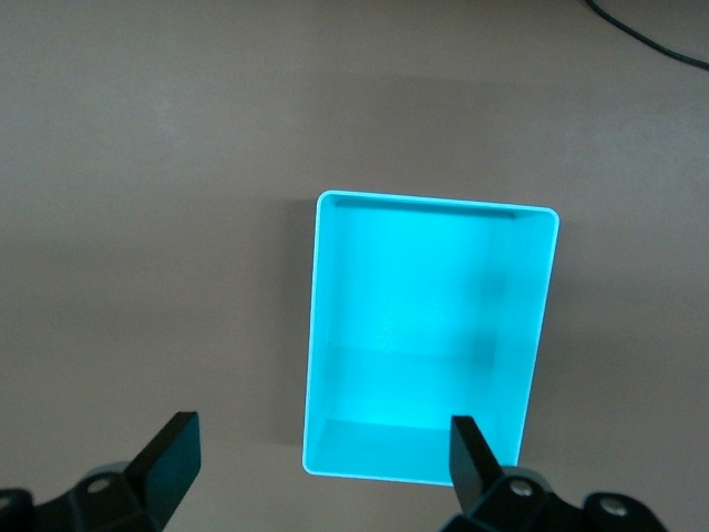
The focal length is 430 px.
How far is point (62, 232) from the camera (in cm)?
54.0
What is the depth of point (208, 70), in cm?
49.7
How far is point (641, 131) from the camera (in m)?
0.49
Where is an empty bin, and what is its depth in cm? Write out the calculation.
Location: (432, 321)
Edge pixels: (416, 482), (439, 199)
Size in the image = √((439 - 416)² + (482 - 199)²) = 284 px
True size ≈ 32.5 cm
Depth = focal length · true size / size in the image = 430 · 32.5 / 284 = 49.2 cm
